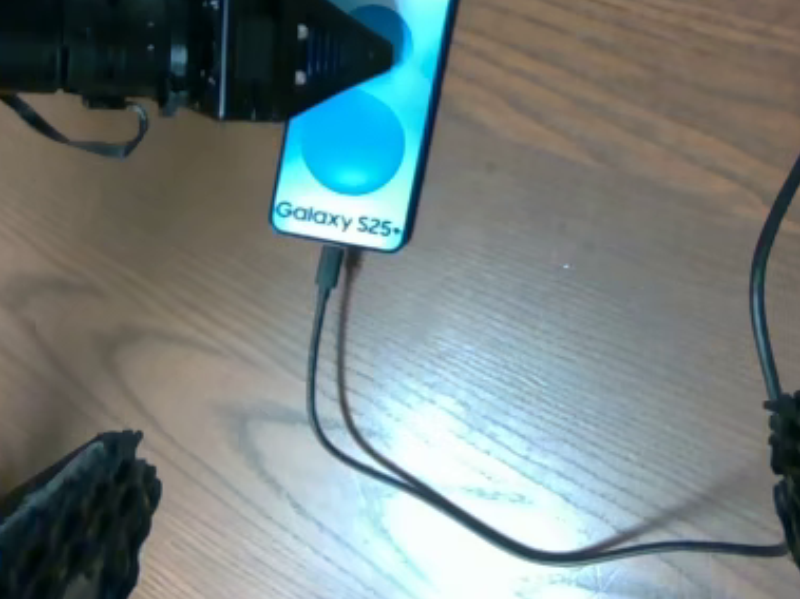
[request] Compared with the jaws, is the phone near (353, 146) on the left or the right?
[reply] I'd say left.
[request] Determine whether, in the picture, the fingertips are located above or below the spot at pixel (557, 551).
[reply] The fingertips appear above the spot at pixel (557, 551) in the picture.
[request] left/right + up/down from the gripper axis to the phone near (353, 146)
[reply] It's 0.046 m to the left and 0.048 m down.
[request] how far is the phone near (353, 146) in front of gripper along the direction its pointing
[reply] Estimated 0.282 m.
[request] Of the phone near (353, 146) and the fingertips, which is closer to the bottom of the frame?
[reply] The fingertips are nearer the bottom of the frame than the phone near (353, 146).
